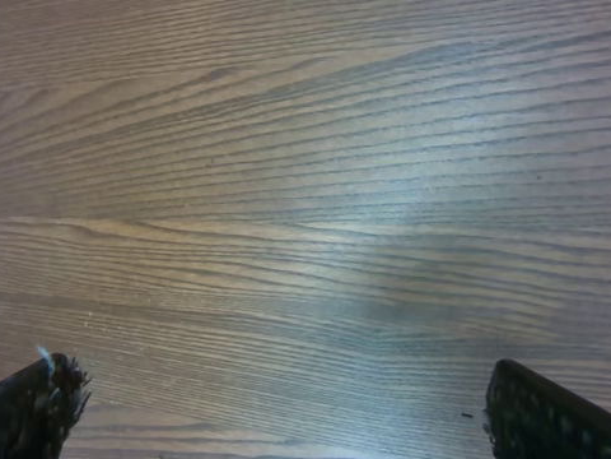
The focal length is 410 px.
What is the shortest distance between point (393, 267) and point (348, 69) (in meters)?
0.144

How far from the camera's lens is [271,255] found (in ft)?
1.039

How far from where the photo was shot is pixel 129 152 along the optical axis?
34.7cm

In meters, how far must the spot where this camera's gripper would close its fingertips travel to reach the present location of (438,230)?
0.214

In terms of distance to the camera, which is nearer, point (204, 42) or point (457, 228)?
point (457, 228)

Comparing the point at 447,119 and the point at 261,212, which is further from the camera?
the point at 261,212

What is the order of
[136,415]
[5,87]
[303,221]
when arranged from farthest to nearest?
[5,87] > [136,415] > [303,221]

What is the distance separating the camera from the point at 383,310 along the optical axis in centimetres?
29.6

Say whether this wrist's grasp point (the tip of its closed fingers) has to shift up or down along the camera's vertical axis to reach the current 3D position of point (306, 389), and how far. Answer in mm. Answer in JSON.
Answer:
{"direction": "down", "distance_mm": 87}

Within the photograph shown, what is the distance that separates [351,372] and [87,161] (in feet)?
0.945

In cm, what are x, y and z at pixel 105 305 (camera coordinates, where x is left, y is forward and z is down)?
(17.9, 36.1, 6.8)

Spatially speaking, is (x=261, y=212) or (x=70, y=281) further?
(x=70, y=281)

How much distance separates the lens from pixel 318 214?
30.6cm

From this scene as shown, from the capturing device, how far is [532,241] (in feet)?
0.884

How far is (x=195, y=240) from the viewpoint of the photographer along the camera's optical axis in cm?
33.4

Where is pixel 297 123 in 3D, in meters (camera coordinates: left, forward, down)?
(0.006, 0.307, -0.079)

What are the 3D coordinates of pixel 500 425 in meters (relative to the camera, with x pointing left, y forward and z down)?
(-0.043, 0.092, 0.043)

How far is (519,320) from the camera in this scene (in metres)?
0.273

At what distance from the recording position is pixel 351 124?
297 millimetres

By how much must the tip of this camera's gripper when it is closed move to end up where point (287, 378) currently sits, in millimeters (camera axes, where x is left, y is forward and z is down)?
(10, 223, 80)

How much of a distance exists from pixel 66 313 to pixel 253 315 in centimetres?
18.8

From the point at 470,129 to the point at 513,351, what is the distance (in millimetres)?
148

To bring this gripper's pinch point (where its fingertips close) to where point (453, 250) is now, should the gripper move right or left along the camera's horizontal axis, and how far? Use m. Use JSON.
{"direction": "right", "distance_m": 0.104}

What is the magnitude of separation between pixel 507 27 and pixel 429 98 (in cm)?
6.3

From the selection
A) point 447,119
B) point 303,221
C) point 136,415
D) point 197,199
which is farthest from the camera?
point 136,415

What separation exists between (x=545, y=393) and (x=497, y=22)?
265 mm

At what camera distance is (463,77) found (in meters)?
0.276
